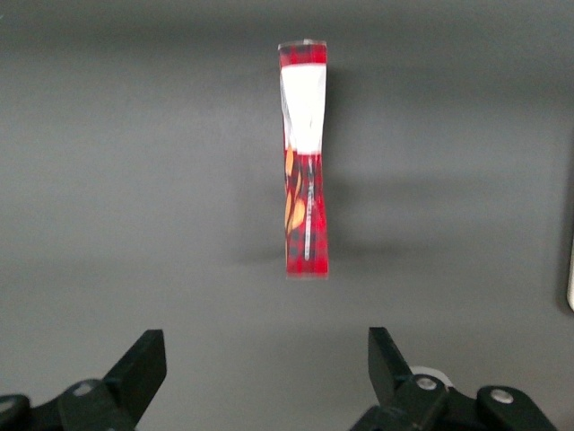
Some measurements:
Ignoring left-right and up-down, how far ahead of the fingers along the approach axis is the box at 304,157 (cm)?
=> 17.1
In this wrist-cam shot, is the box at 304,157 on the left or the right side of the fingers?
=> right
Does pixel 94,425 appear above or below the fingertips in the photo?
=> below
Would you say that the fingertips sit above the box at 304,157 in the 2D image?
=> no
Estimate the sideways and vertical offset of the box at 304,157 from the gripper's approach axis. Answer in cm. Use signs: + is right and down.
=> 2.7, -8.2
